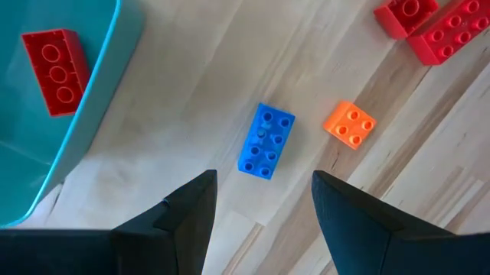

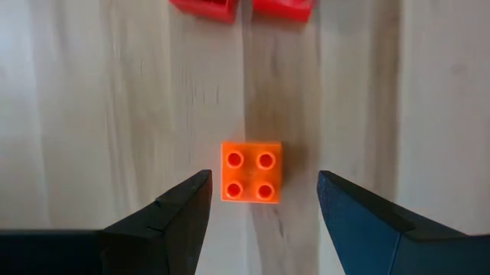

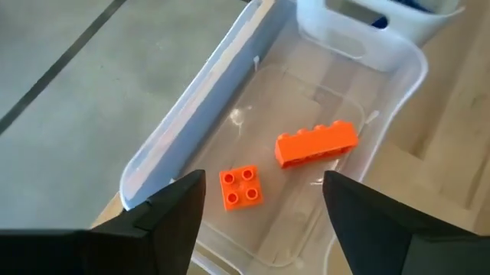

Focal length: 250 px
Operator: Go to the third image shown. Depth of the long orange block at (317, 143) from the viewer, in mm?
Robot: Roughly 200 mm.
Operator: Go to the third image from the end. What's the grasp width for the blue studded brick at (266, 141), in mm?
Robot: Roughly 33 mm.
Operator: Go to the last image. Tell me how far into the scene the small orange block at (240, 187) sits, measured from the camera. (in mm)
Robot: Roughly 204 mm.
